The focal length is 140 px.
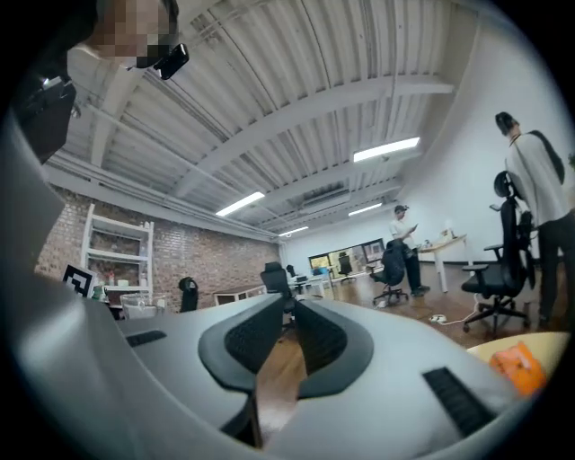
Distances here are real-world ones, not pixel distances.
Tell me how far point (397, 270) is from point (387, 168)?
284.6cm

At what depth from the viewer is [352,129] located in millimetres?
1867

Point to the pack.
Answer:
[517, 367]

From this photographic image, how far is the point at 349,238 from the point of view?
4.676 metres

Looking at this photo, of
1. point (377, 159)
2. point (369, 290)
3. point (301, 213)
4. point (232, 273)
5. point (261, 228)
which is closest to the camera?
point (377, 159)

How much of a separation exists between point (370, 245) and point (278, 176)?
4.248 meters

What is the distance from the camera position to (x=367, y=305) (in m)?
2.169

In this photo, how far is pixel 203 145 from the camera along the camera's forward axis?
5.466ft

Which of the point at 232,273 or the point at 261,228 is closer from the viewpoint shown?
the point at 232,273

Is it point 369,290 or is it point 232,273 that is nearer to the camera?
point 369,290

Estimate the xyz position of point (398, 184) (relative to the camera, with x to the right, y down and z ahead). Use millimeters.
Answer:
(3525, -1348, 3554)

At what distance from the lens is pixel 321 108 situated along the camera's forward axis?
125.6 centimetres

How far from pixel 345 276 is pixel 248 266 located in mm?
3766

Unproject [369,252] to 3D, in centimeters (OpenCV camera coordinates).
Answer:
(309.7, 100.8, 468.8)

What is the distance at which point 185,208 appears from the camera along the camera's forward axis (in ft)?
7.870

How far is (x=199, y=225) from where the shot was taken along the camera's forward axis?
3003mm

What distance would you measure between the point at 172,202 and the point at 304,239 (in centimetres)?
435.2

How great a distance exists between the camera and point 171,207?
219.9 cm
